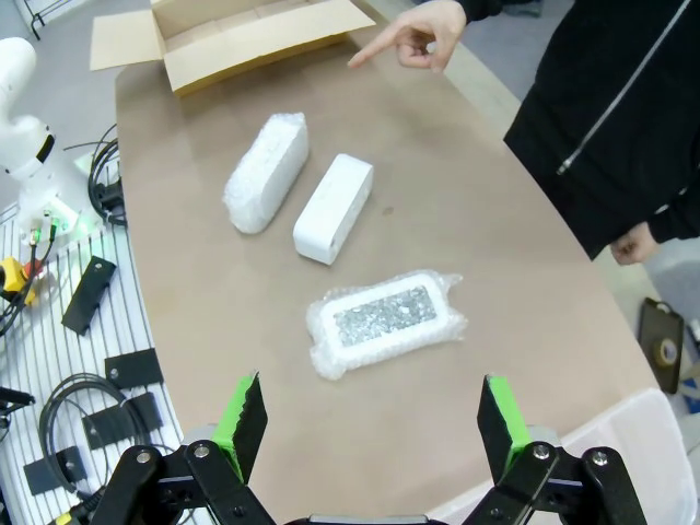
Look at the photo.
In this image, the depth of the bare white clock @ (334, 209) is roughly 0.46 m.
From the image, the width of the bubble-wrapped clock @ (385, 317) is estimated at 0.08 m.
The object referred to as the bubble-wrapped clock @ (385, 317) is roughly 0.15 m long.
The open cardboard box and the bubble-wrapped clock @ (385, 317) differ in depth, and the closer of them is the bubble-wrapped clock.
